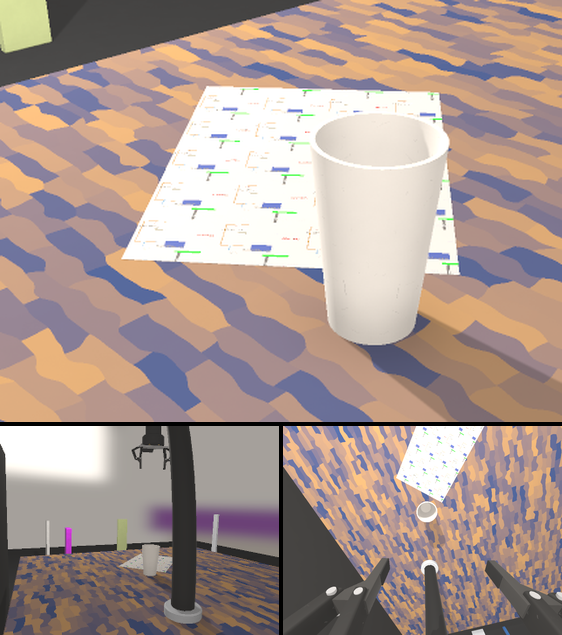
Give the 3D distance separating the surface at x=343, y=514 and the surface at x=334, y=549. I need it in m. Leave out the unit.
0.210

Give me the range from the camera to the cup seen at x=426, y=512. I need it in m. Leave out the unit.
0.482

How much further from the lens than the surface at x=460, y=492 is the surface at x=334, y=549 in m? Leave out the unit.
0.107

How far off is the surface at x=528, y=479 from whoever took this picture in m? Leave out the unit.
0.444

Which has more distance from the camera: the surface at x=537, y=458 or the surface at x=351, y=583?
surface at x=351, y=583

